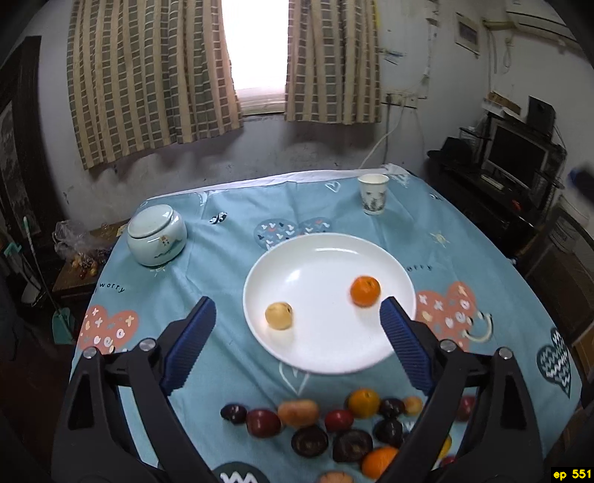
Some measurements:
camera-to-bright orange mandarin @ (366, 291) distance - 30 centimeters
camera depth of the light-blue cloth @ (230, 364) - 26 centimeters
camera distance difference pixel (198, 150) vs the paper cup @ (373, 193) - 49 centimeters
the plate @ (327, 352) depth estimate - 27 centimeters
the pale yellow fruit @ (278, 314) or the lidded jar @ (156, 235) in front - The pale yellow fruit
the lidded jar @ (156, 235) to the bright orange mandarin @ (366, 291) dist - 37 centimeters
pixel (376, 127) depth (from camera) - 106 centimeters
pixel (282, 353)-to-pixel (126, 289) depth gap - 9 centimeters
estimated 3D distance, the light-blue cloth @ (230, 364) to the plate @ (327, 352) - 13 centimeters
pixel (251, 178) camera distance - 112 centimeters
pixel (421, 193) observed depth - 56 centimeters
